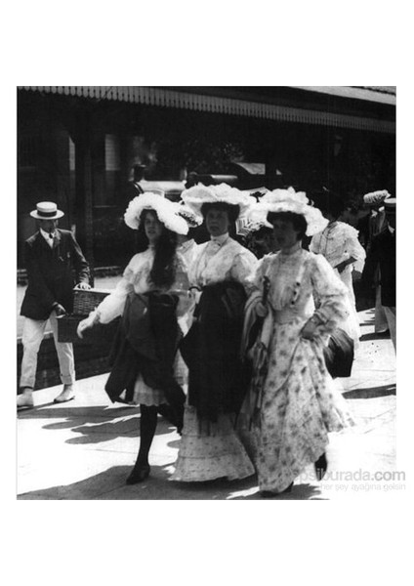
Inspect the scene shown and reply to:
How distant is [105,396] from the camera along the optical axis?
6.65 metres

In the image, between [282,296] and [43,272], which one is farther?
[43,272]

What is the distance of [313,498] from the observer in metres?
5.82

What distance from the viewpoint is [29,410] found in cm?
666

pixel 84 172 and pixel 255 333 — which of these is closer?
pixel 255 333

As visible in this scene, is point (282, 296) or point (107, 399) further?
point (107, 399)

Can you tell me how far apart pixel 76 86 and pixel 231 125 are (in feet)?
3.74

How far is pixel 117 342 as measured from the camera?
232 inches

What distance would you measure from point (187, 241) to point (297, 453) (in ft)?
5.17

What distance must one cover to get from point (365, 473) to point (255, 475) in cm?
80

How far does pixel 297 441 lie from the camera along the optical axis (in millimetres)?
5508

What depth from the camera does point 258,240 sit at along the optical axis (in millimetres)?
5926

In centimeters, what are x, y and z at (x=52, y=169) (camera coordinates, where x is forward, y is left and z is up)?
(655, 113, 90)

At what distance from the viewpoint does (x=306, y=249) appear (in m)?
5.86

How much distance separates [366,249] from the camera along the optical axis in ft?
22.2

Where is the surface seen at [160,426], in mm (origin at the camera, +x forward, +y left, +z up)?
(6473, 335, -962)

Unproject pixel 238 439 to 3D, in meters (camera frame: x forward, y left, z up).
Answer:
(5.79, -0.20, -0.94)

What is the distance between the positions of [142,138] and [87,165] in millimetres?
499

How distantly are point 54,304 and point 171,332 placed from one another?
3.98 ft

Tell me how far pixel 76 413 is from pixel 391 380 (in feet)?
7.59

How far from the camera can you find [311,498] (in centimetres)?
582
